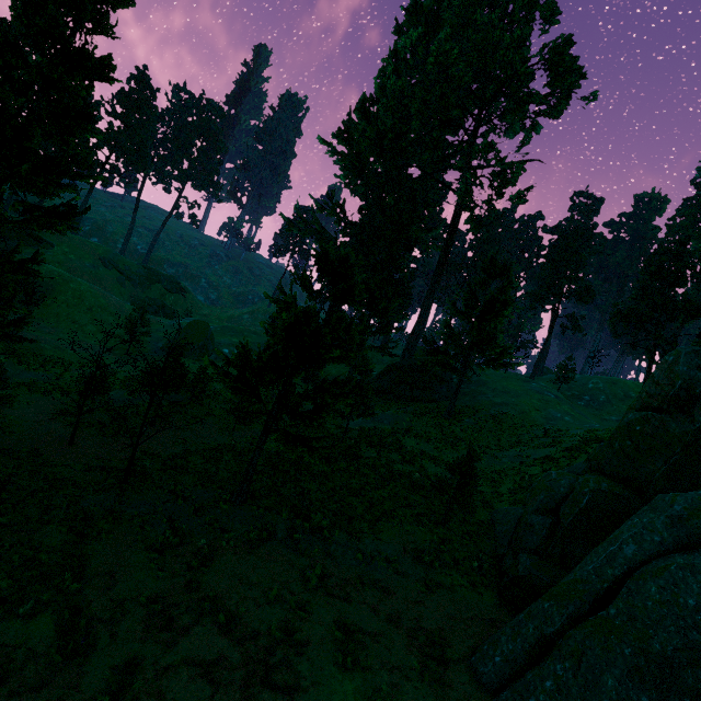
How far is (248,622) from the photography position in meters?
9.25

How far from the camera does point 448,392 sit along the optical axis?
136ft

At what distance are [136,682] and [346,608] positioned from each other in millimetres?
5311

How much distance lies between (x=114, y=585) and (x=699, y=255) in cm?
8196

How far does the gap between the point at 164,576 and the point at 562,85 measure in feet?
161

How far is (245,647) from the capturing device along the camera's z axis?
859 cm

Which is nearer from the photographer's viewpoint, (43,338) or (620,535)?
(620,535)

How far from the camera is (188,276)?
257 ft

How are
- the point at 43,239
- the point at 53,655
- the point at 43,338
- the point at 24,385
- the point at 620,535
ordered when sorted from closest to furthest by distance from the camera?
the point at 53,655 → the point at 620,535 → the point at 24,385 → the point at 43,338 → the point at 43,239

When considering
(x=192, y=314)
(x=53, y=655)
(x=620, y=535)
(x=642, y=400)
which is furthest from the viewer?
(x=192, y=314)

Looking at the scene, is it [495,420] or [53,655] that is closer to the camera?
[53,655]

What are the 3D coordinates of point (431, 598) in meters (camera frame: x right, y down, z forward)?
(2.71, 8.35, 11.80)

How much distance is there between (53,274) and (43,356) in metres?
19.2

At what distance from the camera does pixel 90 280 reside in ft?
172

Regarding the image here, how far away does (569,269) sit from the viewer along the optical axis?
51.2m

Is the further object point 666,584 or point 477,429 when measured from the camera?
point 477,429

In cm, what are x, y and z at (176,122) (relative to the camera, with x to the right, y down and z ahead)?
(-3371, -4435, 6806)

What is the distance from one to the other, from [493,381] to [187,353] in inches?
1531

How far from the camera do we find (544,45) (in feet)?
108

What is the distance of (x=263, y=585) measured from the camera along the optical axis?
34.6 ft

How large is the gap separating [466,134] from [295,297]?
3923 centimetres

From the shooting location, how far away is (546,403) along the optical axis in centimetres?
4041

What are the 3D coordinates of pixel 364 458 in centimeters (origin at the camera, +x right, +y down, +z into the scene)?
(86, 675, 2194)
